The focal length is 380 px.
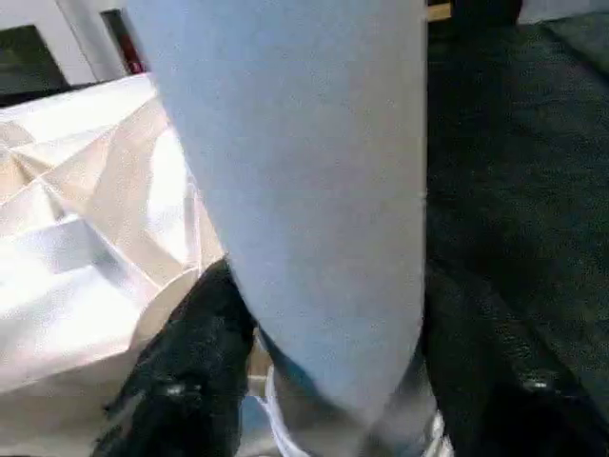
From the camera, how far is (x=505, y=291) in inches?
9.27

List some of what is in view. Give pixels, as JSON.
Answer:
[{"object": "leg", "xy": [304, 190]}]
